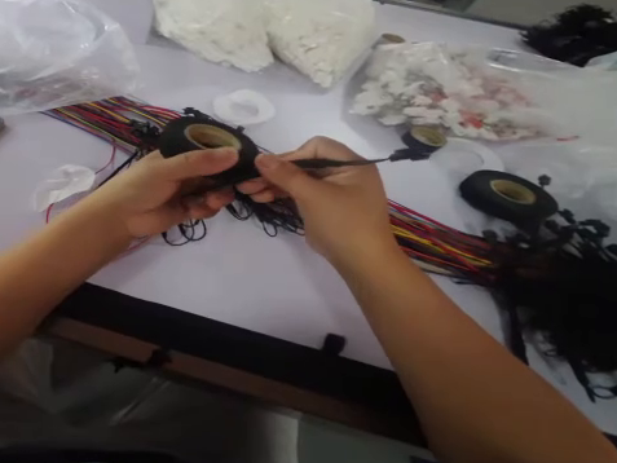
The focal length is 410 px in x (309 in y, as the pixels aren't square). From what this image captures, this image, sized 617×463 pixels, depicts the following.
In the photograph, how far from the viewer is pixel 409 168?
54.3cm

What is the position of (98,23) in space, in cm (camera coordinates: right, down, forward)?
(-22.0, -30.5, 37.0)

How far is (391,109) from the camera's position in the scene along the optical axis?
53.8 centimetres

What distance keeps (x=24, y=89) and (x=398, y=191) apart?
0.43 meters

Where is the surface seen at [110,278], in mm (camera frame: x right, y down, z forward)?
(-145, 52, 302)

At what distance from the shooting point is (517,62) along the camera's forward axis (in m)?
0.54

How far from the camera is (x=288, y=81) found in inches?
21.34

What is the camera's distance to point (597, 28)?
83.8 cm

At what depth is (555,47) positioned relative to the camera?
81.6 cm

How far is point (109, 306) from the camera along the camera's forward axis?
30.2 centimetres

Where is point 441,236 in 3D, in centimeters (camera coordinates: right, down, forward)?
(11.3, 0.0, 45.8)

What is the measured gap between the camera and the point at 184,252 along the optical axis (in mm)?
340

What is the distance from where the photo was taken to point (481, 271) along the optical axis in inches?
17.92
